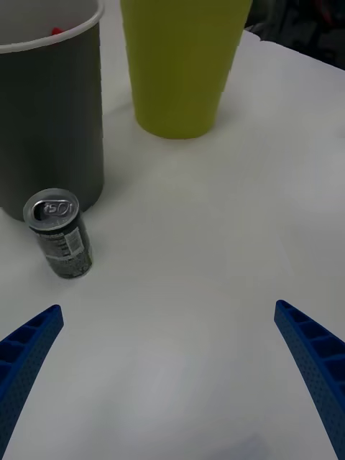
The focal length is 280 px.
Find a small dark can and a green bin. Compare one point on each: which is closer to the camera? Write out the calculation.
Small dark can: at (58, 233), depth ≈ 27.0 cm
Green bin: at (183, 65), depth ≈ 40.3 cm
Comparison: 27.0 < 40.3
Answer: small dark can
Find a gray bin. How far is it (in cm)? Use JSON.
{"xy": [50, 122], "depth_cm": 27.0}
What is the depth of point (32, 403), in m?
0.270
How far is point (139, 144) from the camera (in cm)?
50.2
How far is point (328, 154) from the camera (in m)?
0.522
